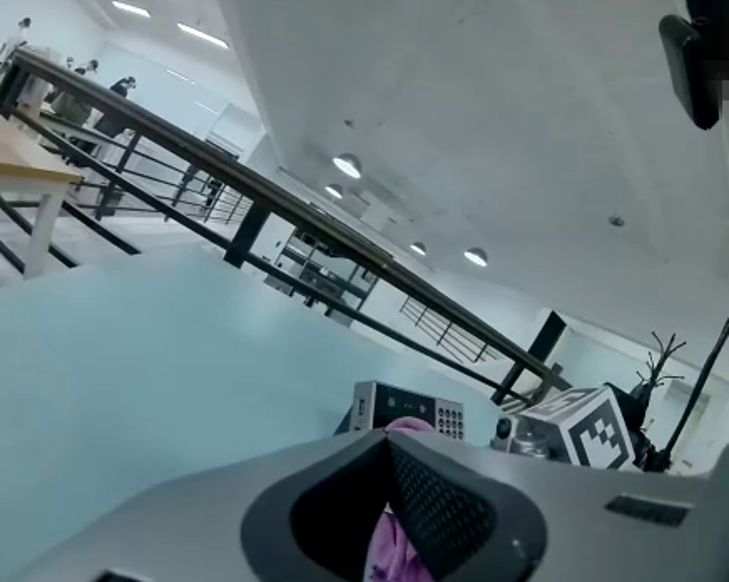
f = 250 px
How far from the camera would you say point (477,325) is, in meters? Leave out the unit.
0.979
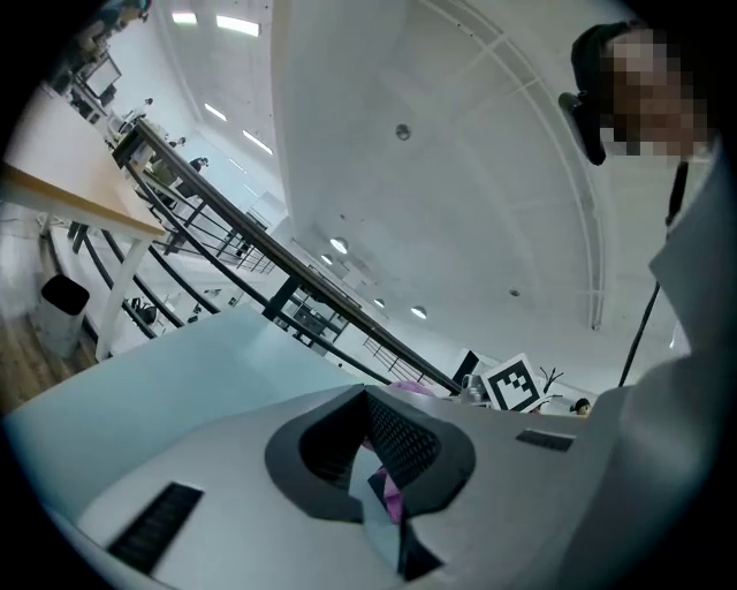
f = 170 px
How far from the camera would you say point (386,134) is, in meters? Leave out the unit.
2.107
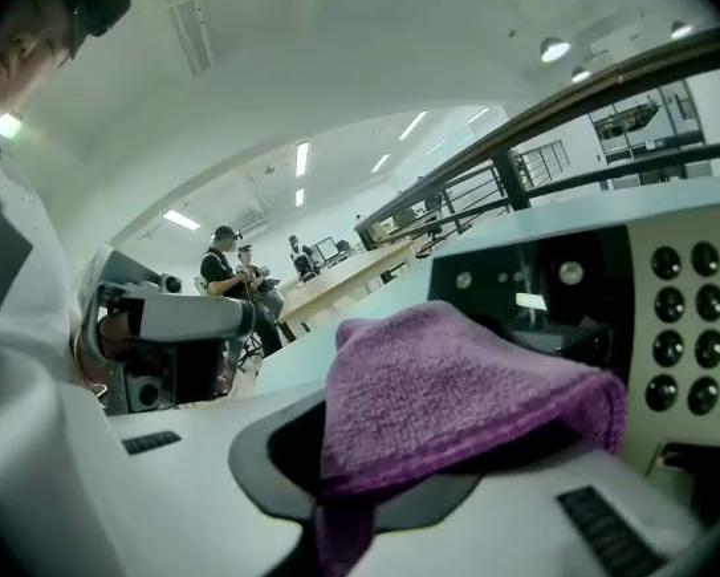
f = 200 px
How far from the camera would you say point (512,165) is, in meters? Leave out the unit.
0.504
